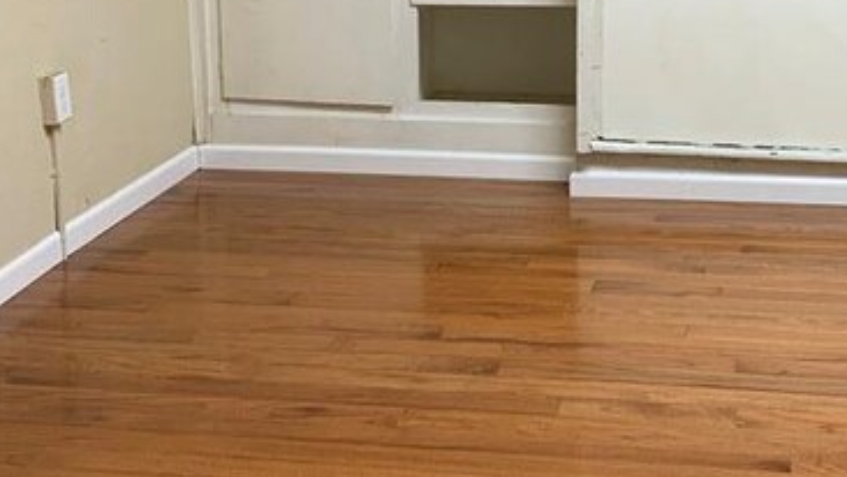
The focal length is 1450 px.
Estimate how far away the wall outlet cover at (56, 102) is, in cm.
350.0
